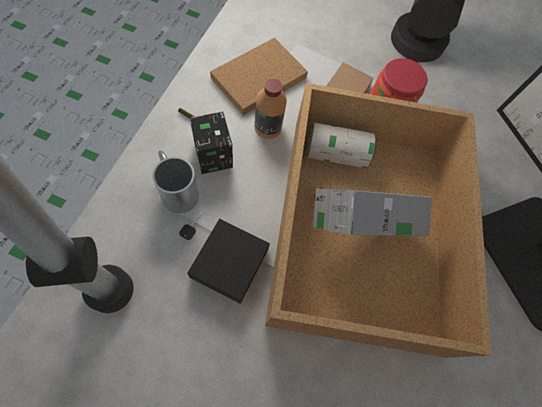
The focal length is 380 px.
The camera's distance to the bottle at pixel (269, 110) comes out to 68 centimeters.
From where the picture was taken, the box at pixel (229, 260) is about 62 centimeters away.
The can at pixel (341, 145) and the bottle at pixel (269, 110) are 14 centimeters apart.
